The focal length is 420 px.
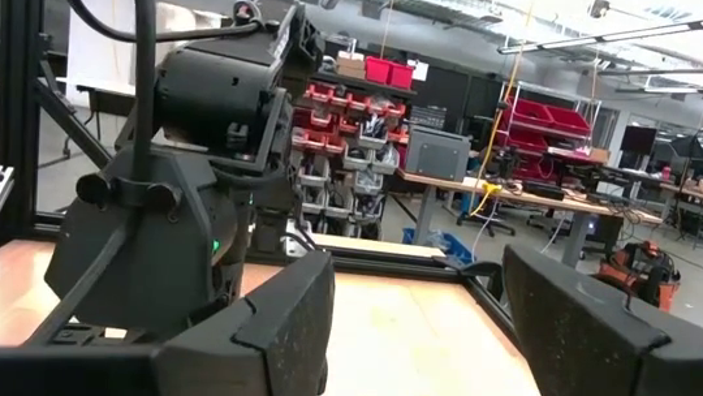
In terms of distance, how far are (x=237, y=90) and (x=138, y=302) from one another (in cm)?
12.1

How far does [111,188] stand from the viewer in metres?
0.18

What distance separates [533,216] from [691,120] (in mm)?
2461

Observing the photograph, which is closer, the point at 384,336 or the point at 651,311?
the point at 651,311

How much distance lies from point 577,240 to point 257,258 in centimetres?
285.4

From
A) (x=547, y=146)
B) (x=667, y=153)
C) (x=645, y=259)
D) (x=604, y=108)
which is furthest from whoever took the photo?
(x=604, y=108)

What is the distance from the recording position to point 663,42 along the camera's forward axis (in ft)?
14.74

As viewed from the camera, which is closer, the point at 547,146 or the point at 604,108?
the point at 547,146

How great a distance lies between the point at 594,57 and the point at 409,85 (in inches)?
148.27

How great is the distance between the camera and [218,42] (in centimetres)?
26.8

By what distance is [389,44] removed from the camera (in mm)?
4807

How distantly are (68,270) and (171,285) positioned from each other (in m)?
0.04

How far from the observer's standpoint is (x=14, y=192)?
0.62 metres

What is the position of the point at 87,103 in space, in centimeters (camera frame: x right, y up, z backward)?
(-227.4, 82.0, -375.1)

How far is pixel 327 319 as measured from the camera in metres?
0.09

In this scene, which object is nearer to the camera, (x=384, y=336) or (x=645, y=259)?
(x=384, y=336)

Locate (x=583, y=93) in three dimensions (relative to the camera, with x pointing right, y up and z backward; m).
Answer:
(2.842, 1.281, -4.886)

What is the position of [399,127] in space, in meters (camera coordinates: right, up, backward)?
(0.274, 0.403, -2.363)

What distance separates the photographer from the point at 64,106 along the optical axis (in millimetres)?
613

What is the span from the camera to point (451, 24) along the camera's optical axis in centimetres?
477.0

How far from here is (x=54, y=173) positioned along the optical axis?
3329 millimetres

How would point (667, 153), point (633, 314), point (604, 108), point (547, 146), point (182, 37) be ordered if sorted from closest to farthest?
point (633, 314)
point (182, 37)
point (547, 146)
point (667, 153)
point (604, 108)

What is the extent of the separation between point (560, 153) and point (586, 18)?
2107mm
